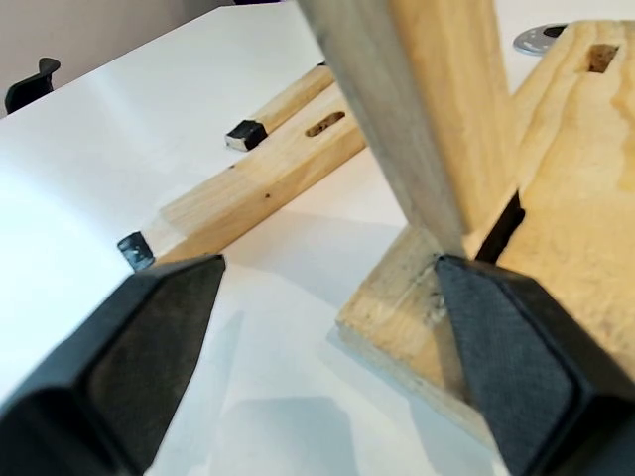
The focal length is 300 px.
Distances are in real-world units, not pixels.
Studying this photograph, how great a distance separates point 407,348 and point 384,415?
0.025m

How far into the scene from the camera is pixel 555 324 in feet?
0.188

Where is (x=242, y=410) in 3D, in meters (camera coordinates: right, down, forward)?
(-0.029, 0.058, 0.111)

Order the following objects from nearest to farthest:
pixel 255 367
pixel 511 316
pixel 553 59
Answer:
1. pixel 511 316
2. pixel 255 367
3. pixel 553 59

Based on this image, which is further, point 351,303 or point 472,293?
point 351,303

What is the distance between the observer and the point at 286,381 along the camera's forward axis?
0.113m

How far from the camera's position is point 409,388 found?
0.099 metres

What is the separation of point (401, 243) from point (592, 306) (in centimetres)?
5.7

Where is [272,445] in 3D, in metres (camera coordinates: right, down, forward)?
(-0.016, 0.065, 0.101)

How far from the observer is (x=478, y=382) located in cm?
7.2

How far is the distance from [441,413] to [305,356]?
5.0 centimetres

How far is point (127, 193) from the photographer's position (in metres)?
0.234

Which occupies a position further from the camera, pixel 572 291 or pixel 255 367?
pixel 255 367

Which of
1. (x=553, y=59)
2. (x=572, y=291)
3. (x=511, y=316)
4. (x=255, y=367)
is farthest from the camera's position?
(x=553, y=59)

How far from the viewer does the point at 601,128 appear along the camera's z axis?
12.3 cm

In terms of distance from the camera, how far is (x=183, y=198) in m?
0.186

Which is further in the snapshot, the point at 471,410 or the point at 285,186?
the point at 285,186

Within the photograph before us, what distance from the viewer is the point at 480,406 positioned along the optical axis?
0.071 m

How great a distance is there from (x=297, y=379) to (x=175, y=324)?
0.187 feet

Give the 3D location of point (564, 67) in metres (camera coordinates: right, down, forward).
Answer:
(0.130, -0.099, 0.159)

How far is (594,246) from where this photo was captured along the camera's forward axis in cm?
9.3

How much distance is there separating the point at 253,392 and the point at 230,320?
36 millimetres

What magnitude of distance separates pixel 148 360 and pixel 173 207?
0.140m
